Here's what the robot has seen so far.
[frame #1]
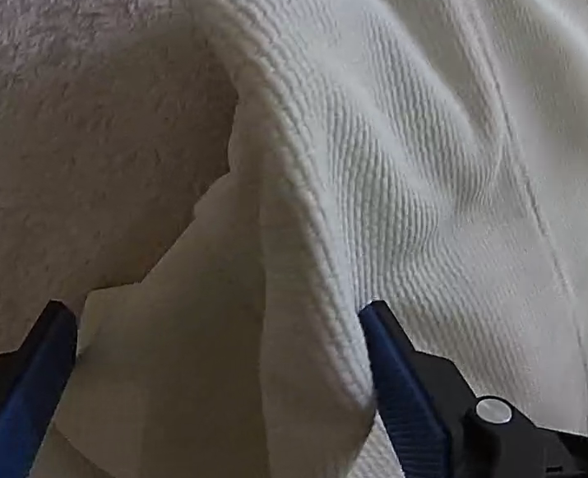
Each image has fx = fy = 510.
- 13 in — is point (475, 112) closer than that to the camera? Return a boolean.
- true
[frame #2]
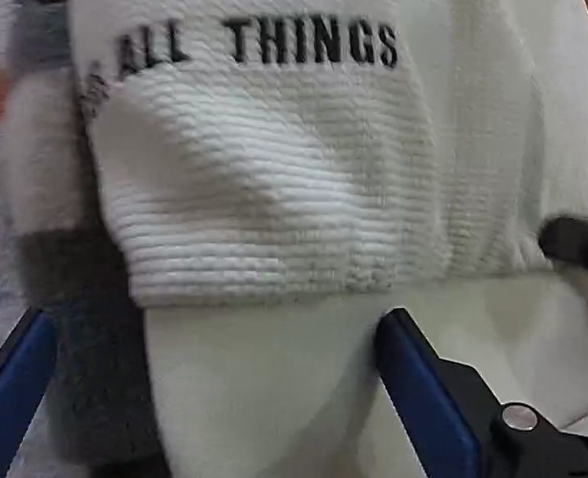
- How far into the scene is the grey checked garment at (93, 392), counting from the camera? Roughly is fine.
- approx. 5 in
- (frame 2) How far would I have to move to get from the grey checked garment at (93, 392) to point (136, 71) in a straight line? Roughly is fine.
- approx. 4 in
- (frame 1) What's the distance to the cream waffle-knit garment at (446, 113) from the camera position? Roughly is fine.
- approx. 6 in
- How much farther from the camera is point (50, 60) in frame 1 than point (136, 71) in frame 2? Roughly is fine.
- 2 in
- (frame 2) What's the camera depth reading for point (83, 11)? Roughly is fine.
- approx. 4 in
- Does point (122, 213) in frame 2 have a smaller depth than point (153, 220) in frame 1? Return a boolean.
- true
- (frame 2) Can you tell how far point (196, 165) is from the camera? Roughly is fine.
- approx. 4 in
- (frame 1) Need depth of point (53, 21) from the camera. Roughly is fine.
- approx. 5 in
